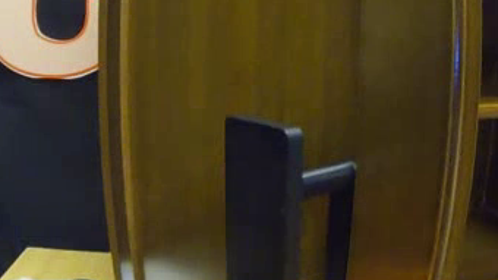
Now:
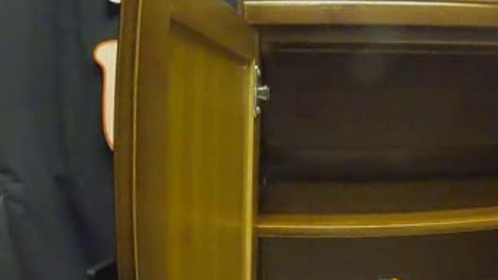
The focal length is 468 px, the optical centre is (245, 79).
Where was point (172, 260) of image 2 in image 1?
moved
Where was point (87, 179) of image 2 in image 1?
out of view
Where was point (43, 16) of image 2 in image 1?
out of view
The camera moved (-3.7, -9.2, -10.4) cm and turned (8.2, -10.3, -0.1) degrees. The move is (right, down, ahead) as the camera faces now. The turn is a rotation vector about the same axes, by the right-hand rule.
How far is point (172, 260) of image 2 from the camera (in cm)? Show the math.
In image 1: it moved, so can't triangulate
Depth by eye: about 22.8 cm
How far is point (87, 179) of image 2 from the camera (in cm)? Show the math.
In image 1: out of view, so can't triangulate
Depth by eye: about 100.8 cm
